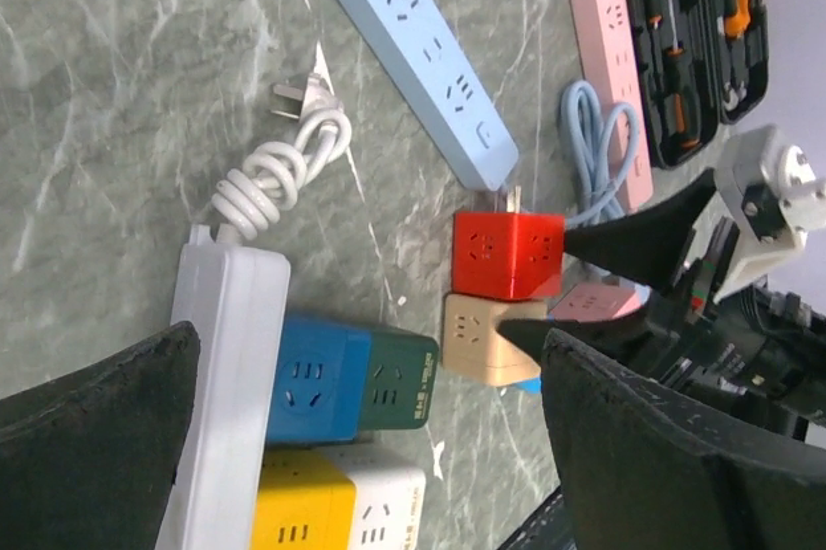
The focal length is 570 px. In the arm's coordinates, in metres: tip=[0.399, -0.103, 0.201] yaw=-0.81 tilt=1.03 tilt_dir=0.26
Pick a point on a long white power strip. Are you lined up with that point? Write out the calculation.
Long white power strip: at (232, 278)
Spot straight below the gripper: (199, 299)
Gap right in the picture ≈ 0.008 m
Gap up in the picture ≈ 0.009 m
Picture right, in the arm's axes = (cos(yaw), sin(yaw)) = (cos(-0.81), sin(-0.81)) = (0.689, -0.724)
Picture up, in the arm's axes = (-sin(yaw), cos(yaw)) = (0.724, 0.689)
Move = gap right × picture right + gap up × picture up = 0.008 × (0.689, -0.724) + 0.009 × (0.724, 0.689) = (0.012, 0.000) m
Target = tip + move = (0.399, -0.103) + (0.012, 0.000) = (0.411, -0.103) m
Length of the move = √(0.012² + 0.000²) = 0.012 m
Lined up (within 0.02 m)? 0.012 < 0.02, so yes
